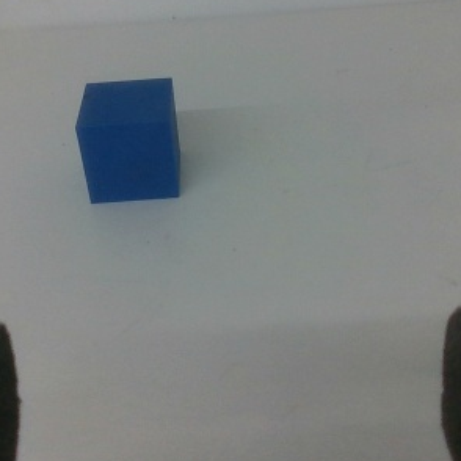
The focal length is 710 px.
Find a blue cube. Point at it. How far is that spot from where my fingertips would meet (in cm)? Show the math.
Where the fingertips would meet: at (234, 372), depth ~ 11.9 cm
Blue cube: at (130, 140), depth ~ 37.2 cm
Forward = object depth - fingertip depth = 37.2 - 11.9 = 25.3 cm
Right of the fingertips ~ -4.6 cm
Down from the fingertips ~ -5.6 cm
Total distance = sqrt(forward**2 + right**2 + down**2) = sqrt(25.3**2 + (-4.6)**2 + (-5.6)**2) = 26.3 cm
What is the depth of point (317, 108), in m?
0.472
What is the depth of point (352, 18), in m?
0.600
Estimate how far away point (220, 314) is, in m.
0.320
